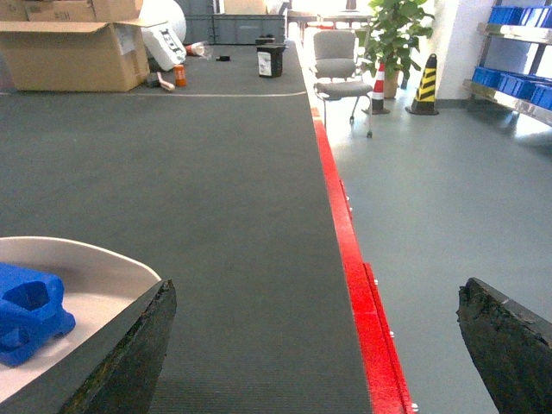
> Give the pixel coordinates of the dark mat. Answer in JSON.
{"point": [173, 172]}
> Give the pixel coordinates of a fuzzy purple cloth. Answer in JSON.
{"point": null}
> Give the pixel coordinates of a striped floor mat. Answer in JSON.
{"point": null}
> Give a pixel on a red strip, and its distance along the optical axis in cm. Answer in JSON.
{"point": [349, 250], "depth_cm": 53}
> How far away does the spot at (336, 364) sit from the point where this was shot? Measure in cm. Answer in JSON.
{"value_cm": 36}
